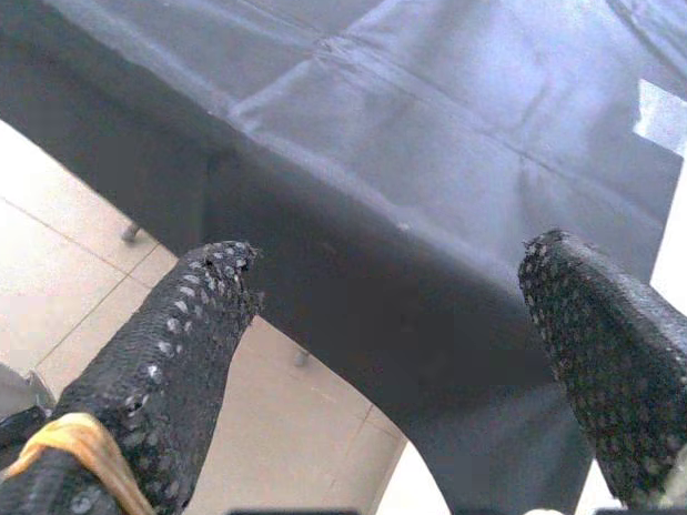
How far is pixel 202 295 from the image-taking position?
79mm

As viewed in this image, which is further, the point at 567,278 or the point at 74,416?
the point at 567,278

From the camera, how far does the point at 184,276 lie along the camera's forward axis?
0.261 feet

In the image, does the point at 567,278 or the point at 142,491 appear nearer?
the point at 142,491

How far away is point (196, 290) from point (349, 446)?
0.927 m

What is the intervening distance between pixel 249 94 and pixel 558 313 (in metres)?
0.219

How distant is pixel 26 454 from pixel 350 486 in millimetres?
924

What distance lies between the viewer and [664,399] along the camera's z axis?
60 mm

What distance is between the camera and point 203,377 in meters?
0.074

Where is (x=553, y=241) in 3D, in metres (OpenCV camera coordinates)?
(0.043, -0.003, 0.091)

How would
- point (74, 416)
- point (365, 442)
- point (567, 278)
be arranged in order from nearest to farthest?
point (74, 416) → point (567, 278) → point (365, 442)

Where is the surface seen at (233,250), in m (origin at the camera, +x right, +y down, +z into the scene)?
(-0.023, -0.002, 0.095)

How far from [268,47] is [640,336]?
10.76 inches

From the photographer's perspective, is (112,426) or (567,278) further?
(567,278)

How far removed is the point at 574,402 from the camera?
0.269 feet

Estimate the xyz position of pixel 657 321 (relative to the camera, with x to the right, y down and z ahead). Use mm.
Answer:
(46, 9, 65)

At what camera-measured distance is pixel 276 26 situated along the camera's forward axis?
29.3 cm

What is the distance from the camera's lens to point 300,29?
11.71 inches

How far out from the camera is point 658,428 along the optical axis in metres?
0.061

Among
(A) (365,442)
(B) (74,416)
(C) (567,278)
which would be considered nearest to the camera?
(B) (74,416)

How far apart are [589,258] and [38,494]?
0.092 m

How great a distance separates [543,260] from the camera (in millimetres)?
92
